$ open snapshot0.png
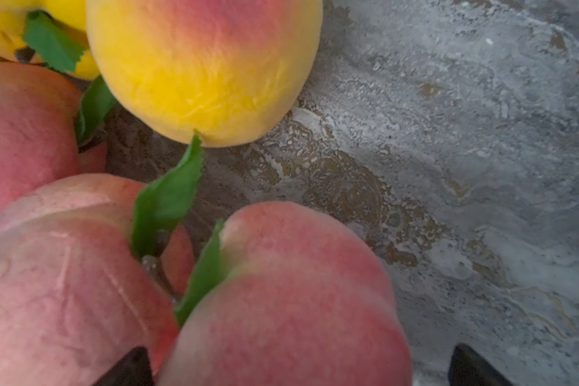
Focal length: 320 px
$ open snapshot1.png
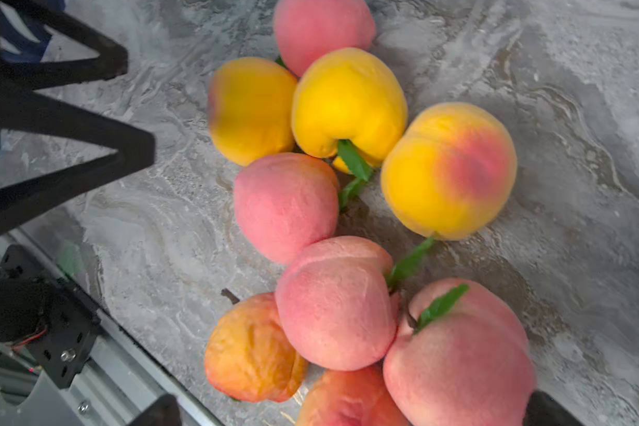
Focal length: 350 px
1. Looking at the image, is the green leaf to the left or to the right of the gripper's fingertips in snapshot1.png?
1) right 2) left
1)
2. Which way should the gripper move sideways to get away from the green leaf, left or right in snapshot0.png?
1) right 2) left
1)
